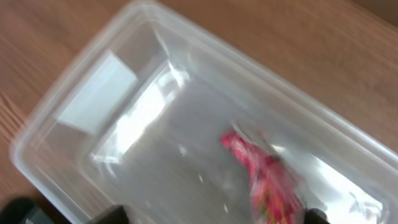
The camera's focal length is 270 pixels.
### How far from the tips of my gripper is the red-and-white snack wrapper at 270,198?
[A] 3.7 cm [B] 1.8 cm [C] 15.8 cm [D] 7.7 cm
[C]

